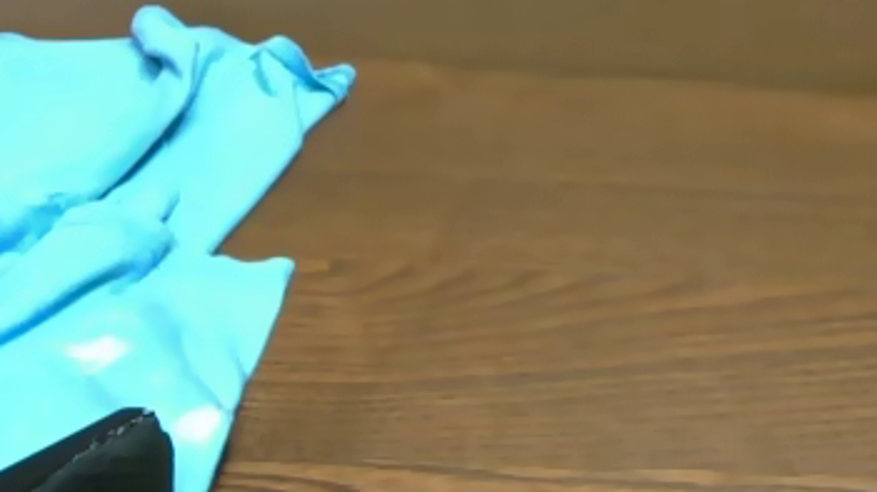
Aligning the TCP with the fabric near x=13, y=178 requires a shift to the left.
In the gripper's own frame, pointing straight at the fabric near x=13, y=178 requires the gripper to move down.
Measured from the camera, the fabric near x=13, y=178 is 40.7 centimetres away.
